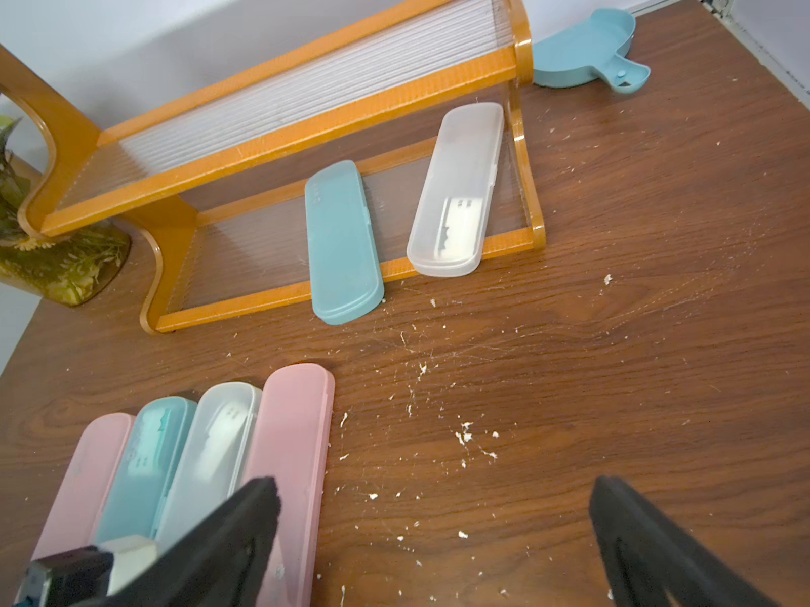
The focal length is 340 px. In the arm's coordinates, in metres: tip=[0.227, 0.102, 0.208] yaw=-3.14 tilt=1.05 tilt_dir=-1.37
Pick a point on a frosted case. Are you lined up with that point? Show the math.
Frosted case: pixel (447, 236)
Going straight down, the gripper lands at: (501, 518)
Error right in the image: about -0.021 m
Error up in the image: about 0.224 m
Image right, in the arm's axes = (cos(yaw), sin(yaw)) = (cos(-3.14), sin(-3.14)) = (-1.000, -0.002)
Image up, in the arm's axes = (-sin(yaw), cos(yaw)) = (0.002, -1.000)
Move = error right * image right + error up * image up = -0.021 * (-1.000, -0.002) + 0.224 * (0.002, -1.000) = (0.021, -0.224) m
New position = tip + move = (0.227, 0.102) + (0.021, -0.224) = (0.248, -0.122) m
Length of the move = sqrt(0.021^2 + (-0.224)^2) = 0.225 m
Lined up (within 0.02 m)? 0.225 >= 0.02, so no
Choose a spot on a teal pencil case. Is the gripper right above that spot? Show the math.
Teal pencil case: pixel (342, 254)
Going straight down, the gripper lands at: (501, 518)
Error right in the image: about -0.140 m
Error up in the image: about 0.233 m
Image right, in the arm's axes = (cos(yaw), sin(yaw)) = (cos(-3.14), sin(-3.14)) = (-1.000, -0.002)
Image up, in the arm's axes = (-sin(yaw), cos(yaw)) = (0.002, -1.000)
Move = error right * image right + error up * image up = -0.140 * (-1.000, -0.002) + 0.233 * (0.002, -1.000) = (0.140, -0.233) m
New position = tip + move = (0.227, 0.102) + (0.140, -0.233) = (0.367, -0.131) m
Length of the move = sqrt(0.140^2 + (-0.233)^2) = 0.272 m
Lined up (within 0.02 m)? 0.272 >= 0.02, so no
